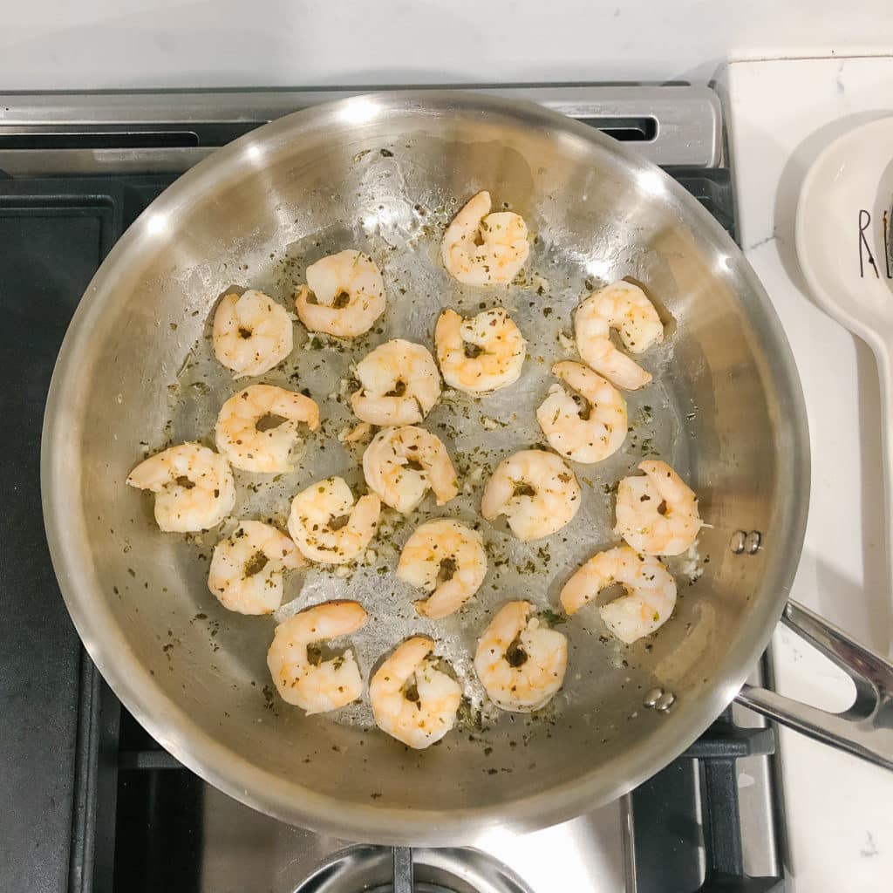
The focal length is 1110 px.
Operator: I'm wondering whether the seasoned shrimp located at x=636, y=587 is less wide than 2 centimeters. Answer yes or no.
Robot: no
Operator: Give me the range from the camera to the seasoned shrimp located at x=636, y=587.
Robot: 47.7 centimeters from the camera.
Operator: Let me know whether the pan rim located at x=276, y=786 exceeds 20 centimeters in width. Answer yes or no.
Robot: yes
Operator: Work out how far the pan rim located at x=276, y=786 is from the camera's viewpoint.
Robot: Roughly 42.8 centimeters from the viewpoint.
